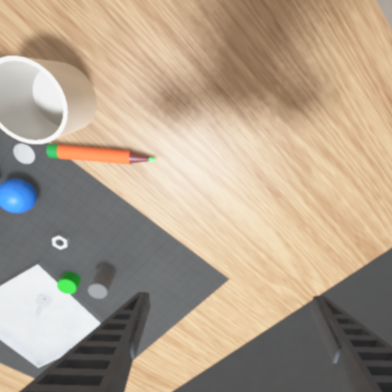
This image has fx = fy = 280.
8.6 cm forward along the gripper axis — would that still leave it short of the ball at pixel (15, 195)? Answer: yes
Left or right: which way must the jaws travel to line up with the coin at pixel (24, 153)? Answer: left
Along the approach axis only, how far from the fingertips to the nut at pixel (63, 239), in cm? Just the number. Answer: 22.6
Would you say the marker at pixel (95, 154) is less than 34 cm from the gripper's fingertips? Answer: yes
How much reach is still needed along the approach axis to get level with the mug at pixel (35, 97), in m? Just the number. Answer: 0.227
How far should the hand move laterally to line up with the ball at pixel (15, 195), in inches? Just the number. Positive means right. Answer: -9.7
